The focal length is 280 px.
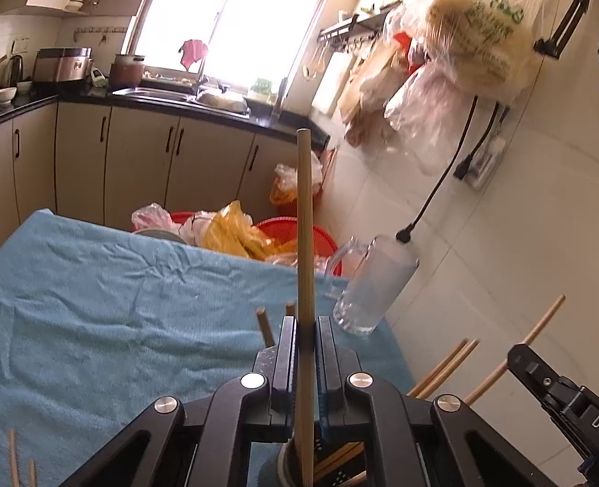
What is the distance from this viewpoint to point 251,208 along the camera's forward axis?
1444 millimetres

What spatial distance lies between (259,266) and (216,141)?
0.950 metres

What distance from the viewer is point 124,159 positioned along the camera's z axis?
116.5 centimetres

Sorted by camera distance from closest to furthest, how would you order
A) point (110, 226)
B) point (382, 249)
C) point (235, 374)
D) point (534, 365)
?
point (534, 365)
point (235, 374)
point (382, 249)
point (110, 226)

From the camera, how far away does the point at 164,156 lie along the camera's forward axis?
3.972ft

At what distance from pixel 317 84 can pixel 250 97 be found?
43.3 centimetres

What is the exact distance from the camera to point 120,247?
1.301 ft

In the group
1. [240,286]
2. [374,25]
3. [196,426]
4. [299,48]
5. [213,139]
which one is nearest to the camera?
[196,426]

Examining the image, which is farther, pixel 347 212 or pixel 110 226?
pixel 110 226

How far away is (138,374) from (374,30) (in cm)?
139.5

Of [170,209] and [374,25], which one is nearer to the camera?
[374,25]

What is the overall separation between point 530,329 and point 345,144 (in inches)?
38.28

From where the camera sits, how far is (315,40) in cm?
143.9

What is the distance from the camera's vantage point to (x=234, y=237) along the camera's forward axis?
77.3 centimetres

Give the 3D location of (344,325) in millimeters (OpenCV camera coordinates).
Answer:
(73, 134, 445)

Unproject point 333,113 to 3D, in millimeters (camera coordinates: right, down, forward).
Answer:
(167, -661, 1323)

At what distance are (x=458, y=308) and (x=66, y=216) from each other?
6.128ft

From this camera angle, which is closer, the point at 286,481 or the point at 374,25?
the point at 286,481

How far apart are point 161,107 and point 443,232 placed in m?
1.241

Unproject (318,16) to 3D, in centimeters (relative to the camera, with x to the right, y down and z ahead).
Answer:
(10.8, -143.8, 136.2)

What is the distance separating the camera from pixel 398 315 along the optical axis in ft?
2.070

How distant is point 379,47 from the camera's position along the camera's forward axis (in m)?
0.852

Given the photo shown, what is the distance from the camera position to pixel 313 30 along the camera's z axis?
141.0cm
